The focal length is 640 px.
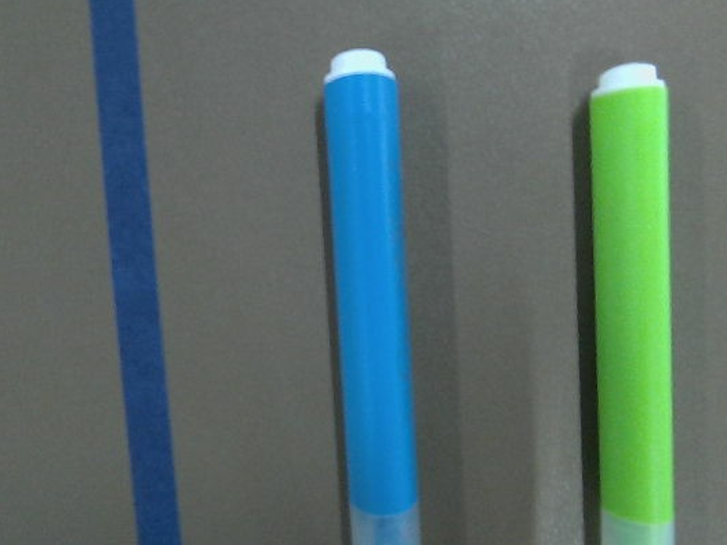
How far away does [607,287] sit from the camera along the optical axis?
0.137 m

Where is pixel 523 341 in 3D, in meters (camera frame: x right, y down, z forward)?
(0.037, 0.016, 0.146)

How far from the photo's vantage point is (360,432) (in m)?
0.134

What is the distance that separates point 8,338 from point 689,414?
0.515 ft

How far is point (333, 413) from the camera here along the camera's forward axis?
14.6cm

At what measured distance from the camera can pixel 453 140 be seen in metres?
0.144

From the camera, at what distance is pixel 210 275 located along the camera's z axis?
144 mm

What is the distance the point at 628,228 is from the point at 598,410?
0.041 metres

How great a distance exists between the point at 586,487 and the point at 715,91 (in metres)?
0.095

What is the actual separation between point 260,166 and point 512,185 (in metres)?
0.057

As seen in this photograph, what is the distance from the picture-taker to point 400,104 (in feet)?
0.470

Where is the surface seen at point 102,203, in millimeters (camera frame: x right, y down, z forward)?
(-59, -16, 142)

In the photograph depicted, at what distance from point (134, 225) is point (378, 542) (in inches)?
3.47

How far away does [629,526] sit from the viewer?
0.138 metres

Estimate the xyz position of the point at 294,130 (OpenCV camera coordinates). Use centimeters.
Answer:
(-1.5, -3.2, 14.3)

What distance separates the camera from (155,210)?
0.143m

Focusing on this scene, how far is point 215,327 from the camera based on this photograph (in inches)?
5.67

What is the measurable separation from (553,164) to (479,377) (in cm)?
5.1
